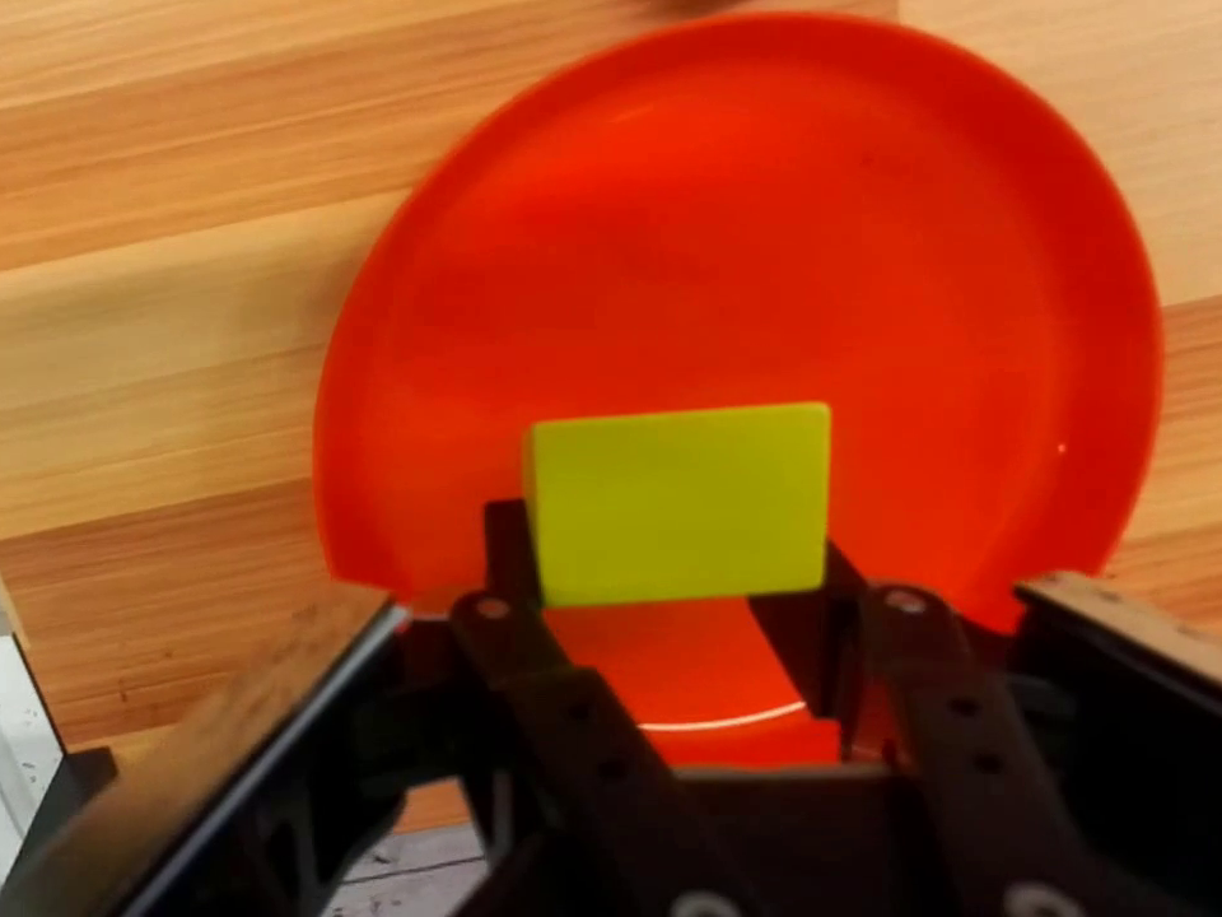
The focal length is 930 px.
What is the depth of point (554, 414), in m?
0.219
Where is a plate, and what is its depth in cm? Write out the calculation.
Location: (955, 283)
Endpoints: (350, 293), (1160, 335)
Span in pixels = √((1160 - 350)² + (335 - 293)²) = 811 px
Physical span ≈ 17.2 cm
Depth = focal length · physical span / span in pixels = 930 · 17.2 / 811 = 19.7 cm
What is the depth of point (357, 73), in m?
0.191
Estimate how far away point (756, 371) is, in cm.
21.8
